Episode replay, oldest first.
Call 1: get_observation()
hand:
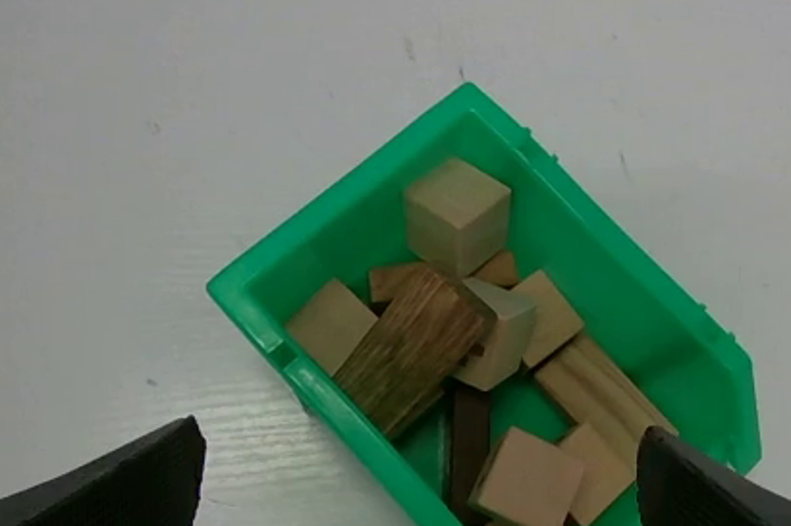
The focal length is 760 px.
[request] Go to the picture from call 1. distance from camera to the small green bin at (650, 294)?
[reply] The small green bin at (650, 294) appears at a camera distance of 26.0 cm.
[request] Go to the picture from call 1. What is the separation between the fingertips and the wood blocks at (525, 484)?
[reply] From the end effector fingertips to the wood blocks at (525, 484) it is 11.6 cm.
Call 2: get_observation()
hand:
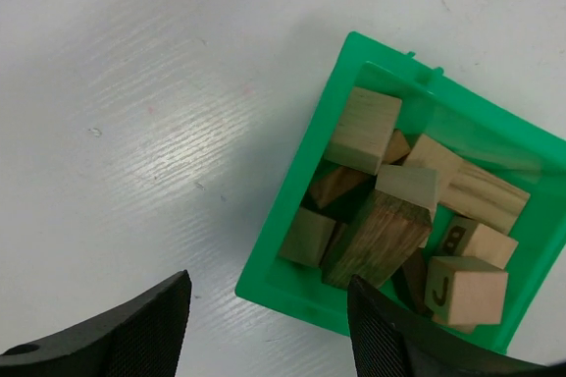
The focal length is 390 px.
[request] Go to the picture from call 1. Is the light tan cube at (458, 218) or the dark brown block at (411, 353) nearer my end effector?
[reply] Out of the light tan cube at (458, 218) and the dark brown block at (411, 353), the TCP is closer to the dark brown block.
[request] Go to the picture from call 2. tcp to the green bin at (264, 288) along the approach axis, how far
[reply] The remaining forward travel before the fingers are even with the green bin at (264, 288) is 0.9 cm.
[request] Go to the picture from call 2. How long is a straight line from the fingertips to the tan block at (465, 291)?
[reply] Distance from the claw tips to the tan block at (465, 291) is estimated at 11.2 cm.
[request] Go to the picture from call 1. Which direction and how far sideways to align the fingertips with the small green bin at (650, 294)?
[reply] The off-center distance of the small green bin at (650, 294) from the gripper centerline is 7.5 cm right.
